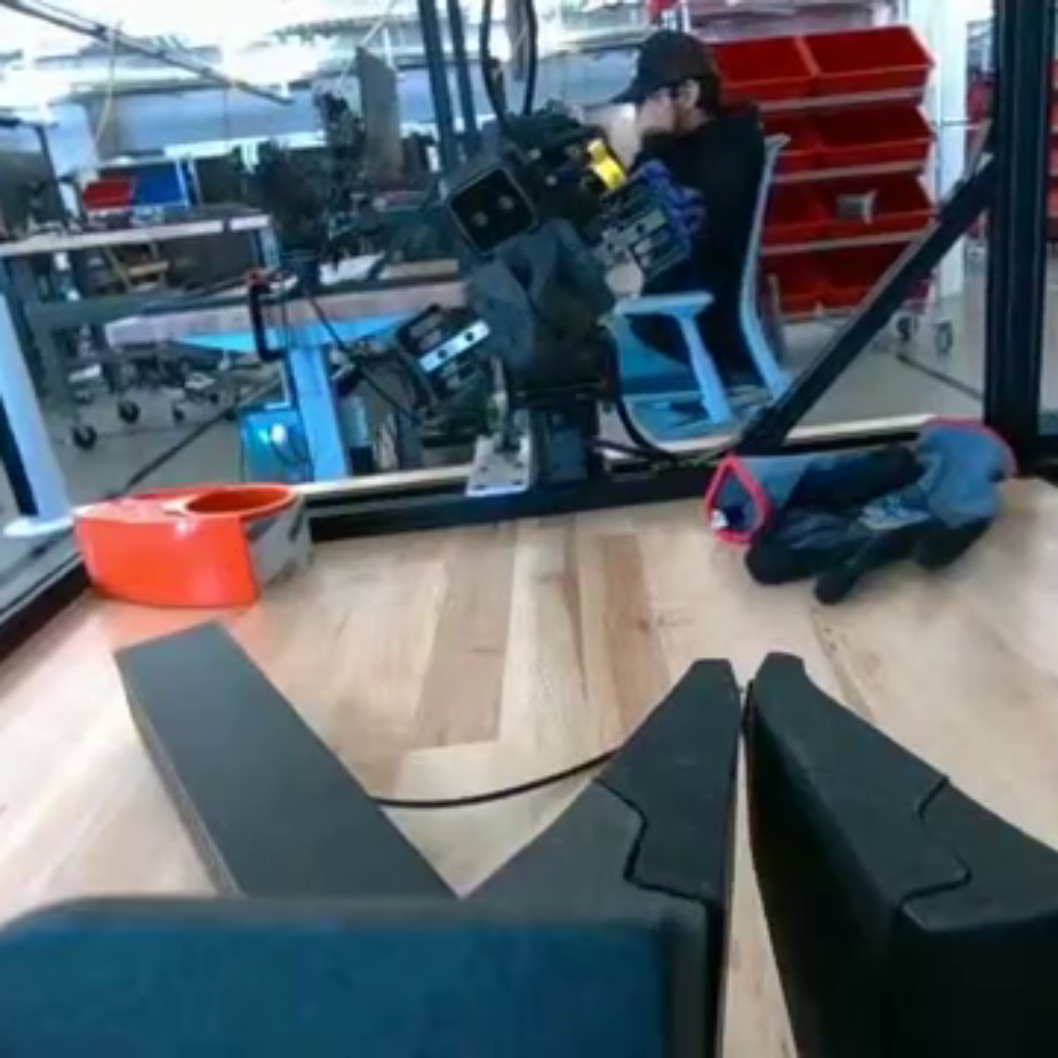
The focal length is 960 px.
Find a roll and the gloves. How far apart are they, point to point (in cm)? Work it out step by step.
Roll: at (192, 542), depth ≈ 65.2 cm
Gloves: at (868, 506), depth ≈ 65.8 cm
Gap across the image ≈ 46.6 cm
Depth gap = 65.8 - 65.2 = 0.6 cm
Distance = √(gap across the image² + depth gap²) = √(46.6² + 0.6²) = 46.6 cm
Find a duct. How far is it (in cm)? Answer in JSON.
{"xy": [268, 771], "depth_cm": 35.5}
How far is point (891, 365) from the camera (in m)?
4.522
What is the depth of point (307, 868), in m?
0.301
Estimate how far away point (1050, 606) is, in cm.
53.3
